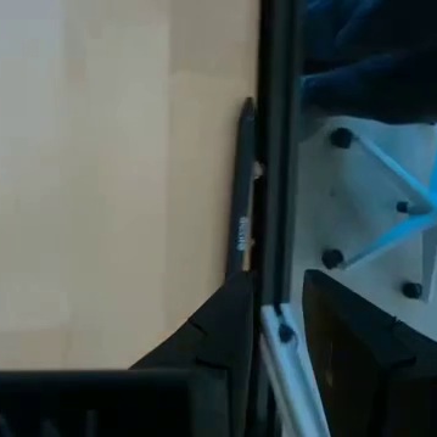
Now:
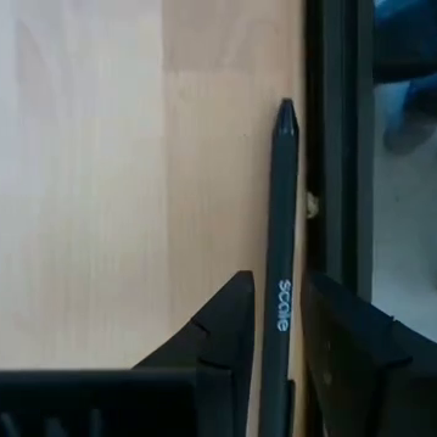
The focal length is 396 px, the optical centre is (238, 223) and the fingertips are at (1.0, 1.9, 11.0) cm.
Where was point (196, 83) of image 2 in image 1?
[188, 83]
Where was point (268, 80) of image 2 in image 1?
[236, 84]
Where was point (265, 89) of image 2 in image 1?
[234, 91]
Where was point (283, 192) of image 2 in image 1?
[243, 175]
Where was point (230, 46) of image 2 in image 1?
[212, 52]
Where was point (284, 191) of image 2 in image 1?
[244, 174]
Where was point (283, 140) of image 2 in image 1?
[245, 126]
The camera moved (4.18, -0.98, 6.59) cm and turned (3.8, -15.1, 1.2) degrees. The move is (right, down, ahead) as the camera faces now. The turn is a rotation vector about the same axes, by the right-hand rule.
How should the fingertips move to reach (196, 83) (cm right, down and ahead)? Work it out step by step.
In image 1: (188, 83)
Lens distortion: small
Without the rotation = (188, 83) rotated by (-3.8, 15.1, -1.2) degrees = (290, 112)
Disparity in x = 290 - 196 = 94 px
Pixels from centre = 290 - 238 = 52 px
Depth = (focal length * move right - pixels from centre * move ahead) / disparity = (396 * 4.18 - 52 * 6.59) / 94 = (1655.28 - 342.68) / 94 = 1312.6 / 94 = 14.0 cm
Right of the camera = (x - centre x) * depth / focal length = (196 - 238) * 14.0 / 396 = -1.5 cm
Down from the camera = (y - centre y) * depth / focal length = (83 - 223) * 14.0 / 396 = -4.9 cm
Offset = (right, down, depth) - fingertips = (-1.5, -4.9, 14.0) - (1.0, 1.9, 11.0) = (-2.5, -6.8, 3.0) cm
Between the fingers? no
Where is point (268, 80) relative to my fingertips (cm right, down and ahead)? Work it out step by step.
In image 1: (236, 84)
Lens distortion: small
Without the rotation = (236, 84) rotated by (-3.8, 15.1, -1.2) degrees = (339, 108)
Disparity in x = 339 - 268 = 71 px
Pixels from centre = 339 - 238 = 101 px
Depth = (focal length * move right - pixels from centre * move ahead) / disparity = (396 * 4.18 - 101 * 6.59) / 71 = (1655.28 - 665.59) / 71 = 989.69 / 71 = 13.9 cm
Right of the camera = (x - centre x) * depth / focal length = (268 - 238) * 13.9 / 396 = 1.1 cm
Down from the camera = (y - centre y) * depth / focal length = (80 - 223) * 13.9 / 396 = -5.0 cm
Offset = (right, down, depth) - fingertips = (1.1, -5.0, 13.9) - (1.0, 1.9, 11.0) = (0.1, -6.9, 2.9) cm
Between the fingers? no
